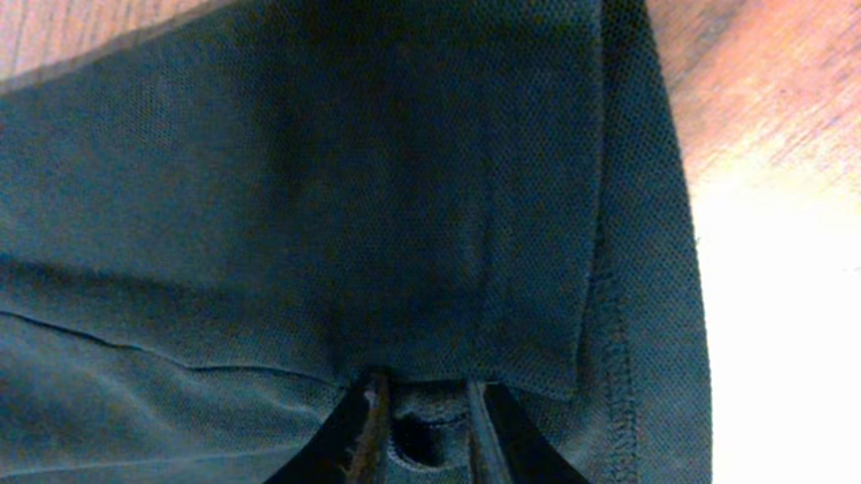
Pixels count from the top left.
**Question:** Distance the end effector must still advance to draw level with the grey garment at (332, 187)? I need it in inches. Digits only.
**Answer:** 0.6

**Question:** By how much, and which way, is the grey garment off to the side of the gripper? I need it in inches. Digits only. Count right as positive.
**Answer:** -0.8

